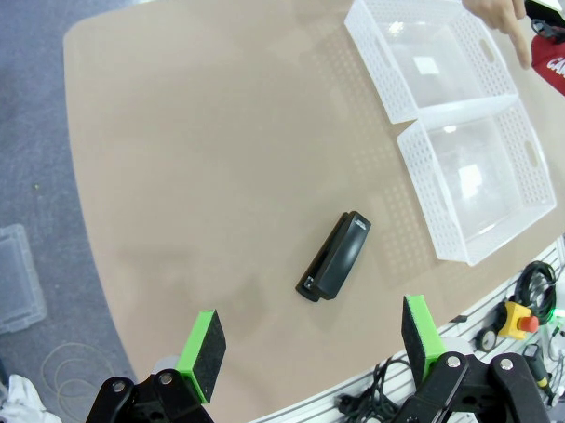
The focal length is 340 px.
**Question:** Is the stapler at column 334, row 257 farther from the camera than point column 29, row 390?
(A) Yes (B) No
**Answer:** B

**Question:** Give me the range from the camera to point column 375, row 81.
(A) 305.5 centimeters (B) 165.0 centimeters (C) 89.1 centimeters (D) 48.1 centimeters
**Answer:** D

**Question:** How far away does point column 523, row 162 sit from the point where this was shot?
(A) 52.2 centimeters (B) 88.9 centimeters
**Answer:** A

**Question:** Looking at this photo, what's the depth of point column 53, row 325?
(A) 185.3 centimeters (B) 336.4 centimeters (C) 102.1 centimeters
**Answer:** C

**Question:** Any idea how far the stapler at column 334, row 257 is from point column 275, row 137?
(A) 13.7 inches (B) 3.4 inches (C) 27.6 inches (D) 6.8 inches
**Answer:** D

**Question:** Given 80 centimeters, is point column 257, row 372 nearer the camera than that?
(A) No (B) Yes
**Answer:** B

